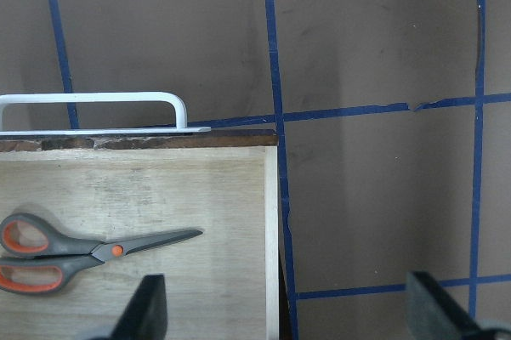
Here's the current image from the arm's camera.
<question>How far away along the pointing direction is the whole scissors at column 81, row 251 from the gripper fingertips? In millimeters, please.</question>
<answer>194 millimeters.</answer>
<question>so is the whole scissors at column 81, row 251 left of the tool tip or what</question>
<answer>Yes.</answer>
